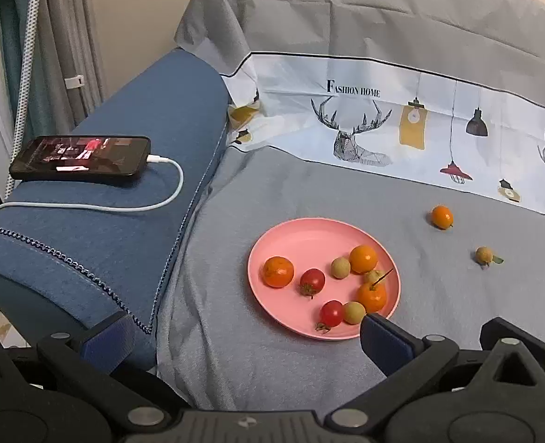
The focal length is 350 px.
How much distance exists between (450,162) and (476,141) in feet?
0.344

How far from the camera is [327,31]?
0.672 metres

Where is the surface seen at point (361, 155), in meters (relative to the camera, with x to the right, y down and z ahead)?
(0.186, -0.137, 0.695)

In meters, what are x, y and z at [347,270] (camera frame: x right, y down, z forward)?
(0.100, 0.065, 0.448)

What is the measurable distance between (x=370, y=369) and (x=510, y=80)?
76.7cm

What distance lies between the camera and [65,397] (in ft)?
0.186

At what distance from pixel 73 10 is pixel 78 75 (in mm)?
250

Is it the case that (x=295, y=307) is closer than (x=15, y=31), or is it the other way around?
(x=295, y=307)

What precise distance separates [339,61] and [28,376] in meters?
0.779

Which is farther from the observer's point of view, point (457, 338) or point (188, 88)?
point (188, 88)

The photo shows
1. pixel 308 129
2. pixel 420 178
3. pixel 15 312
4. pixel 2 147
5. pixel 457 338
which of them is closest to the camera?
pixel 15 312

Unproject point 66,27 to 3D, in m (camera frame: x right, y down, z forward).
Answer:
(-0.488, -0.477, 0.633)

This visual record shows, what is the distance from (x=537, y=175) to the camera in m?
0.665

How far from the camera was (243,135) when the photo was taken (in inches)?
28.44

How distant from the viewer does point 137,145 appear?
361mm

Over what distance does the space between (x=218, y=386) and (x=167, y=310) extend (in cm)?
10.5

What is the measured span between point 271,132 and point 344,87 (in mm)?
200

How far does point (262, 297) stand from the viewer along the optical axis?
0.415 meters

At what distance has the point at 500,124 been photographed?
2.265 feet

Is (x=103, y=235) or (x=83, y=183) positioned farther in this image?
(x=83, y=183)

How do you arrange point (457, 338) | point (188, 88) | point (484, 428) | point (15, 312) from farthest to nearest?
point (188, 88) → point (457, 338) → point (15, 312) → point (484, 428)

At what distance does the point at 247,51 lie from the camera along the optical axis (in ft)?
2.203

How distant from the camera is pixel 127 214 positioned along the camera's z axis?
0.322 m
